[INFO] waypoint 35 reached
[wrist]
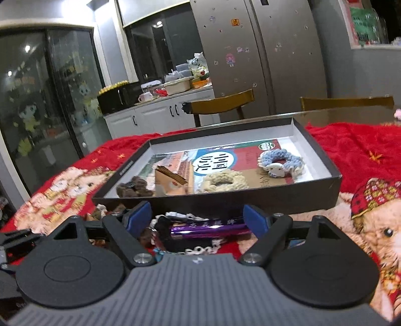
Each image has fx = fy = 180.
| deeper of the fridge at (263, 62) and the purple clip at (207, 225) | The fridge. |
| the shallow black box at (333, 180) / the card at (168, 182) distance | 19cm. |
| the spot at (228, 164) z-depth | 30cm. |
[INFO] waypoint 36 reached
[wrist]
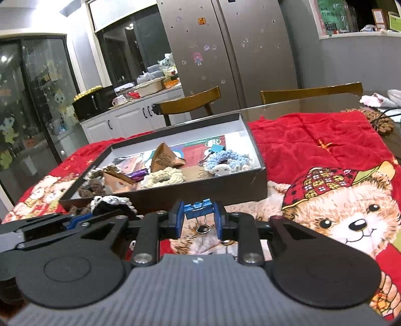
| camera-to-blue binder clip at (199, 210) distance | 13cm. |
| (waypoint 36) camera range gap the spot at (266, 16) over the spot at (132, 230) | 96cm. |
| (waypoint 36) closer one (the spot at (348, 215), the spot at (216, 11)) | The spot at (348, 215). |
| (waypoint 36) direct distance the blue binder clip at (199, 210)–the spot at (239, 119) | 29cm. |
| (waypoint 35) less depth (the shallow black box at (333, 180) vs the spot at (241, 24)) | The shallow black box at (333, 180). |
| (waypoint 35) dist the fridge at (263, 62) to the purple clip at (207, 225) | 136cm. |
